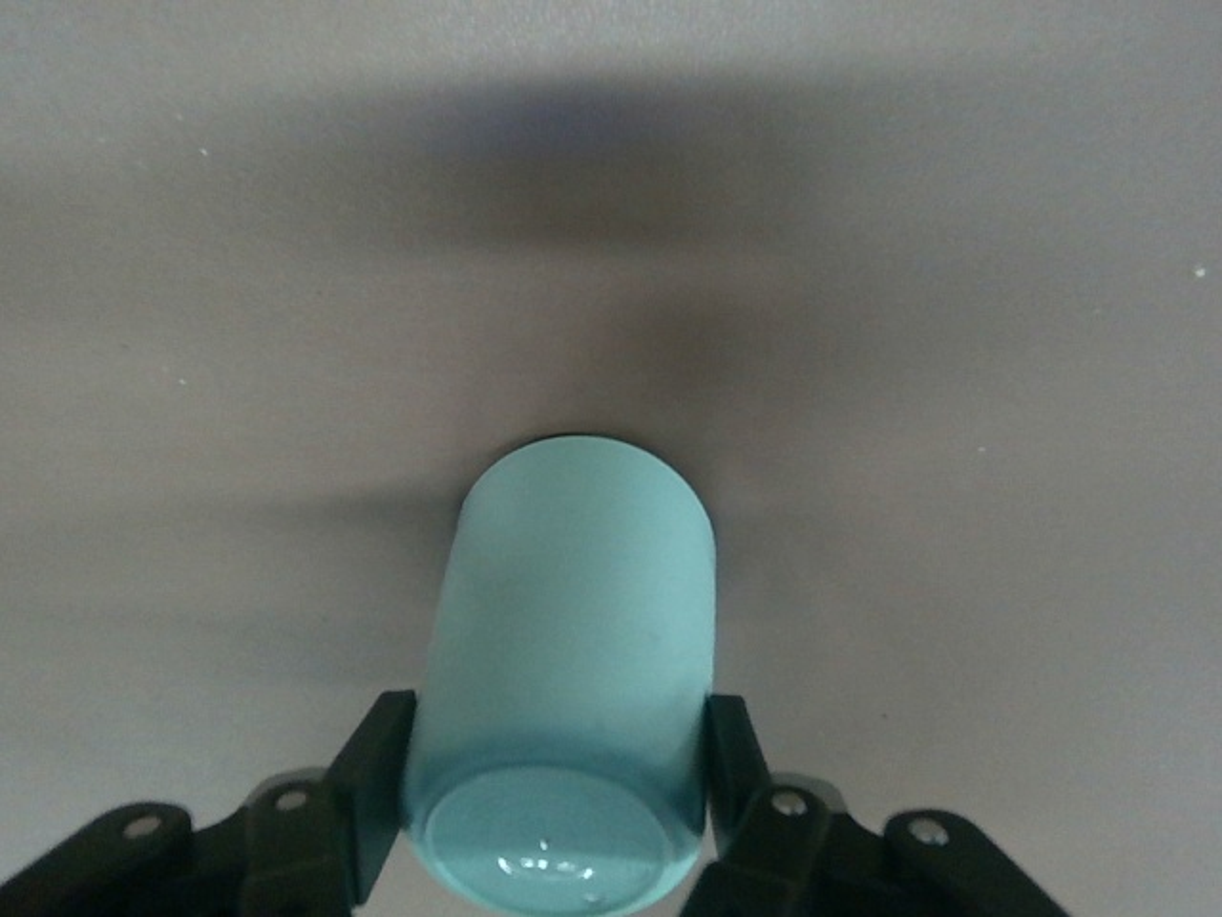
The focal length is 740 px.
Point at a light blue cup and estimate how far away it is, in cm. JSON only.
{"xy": [554, 784], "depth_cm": 12.3}
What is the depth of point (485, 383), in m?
0.18
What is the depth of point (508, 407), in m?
0.18
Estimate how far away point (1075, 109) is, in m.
0.14
